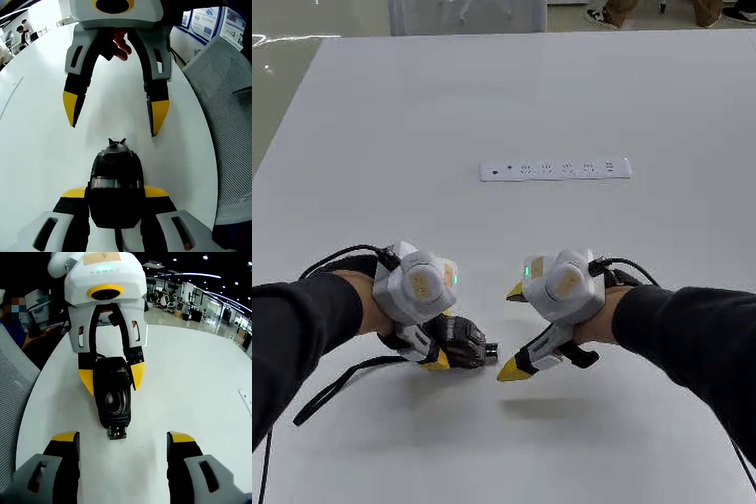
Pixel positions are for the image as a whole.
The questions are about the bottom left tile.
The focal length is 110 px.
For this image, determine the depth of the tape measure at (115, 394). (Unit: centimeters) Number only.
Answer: 12.3
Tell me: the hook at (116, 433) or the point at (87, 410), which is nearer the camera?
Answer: hook at (116, 433)
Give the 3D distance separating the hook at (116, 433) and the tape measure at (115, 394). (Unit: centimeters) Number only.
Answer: 6.2
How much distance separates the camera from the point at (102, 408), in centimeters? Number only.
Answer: 12.8
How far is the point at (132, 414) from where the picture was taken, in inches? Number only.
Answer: 7.0
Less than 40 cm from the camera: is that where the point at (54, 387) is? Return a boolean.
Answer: True
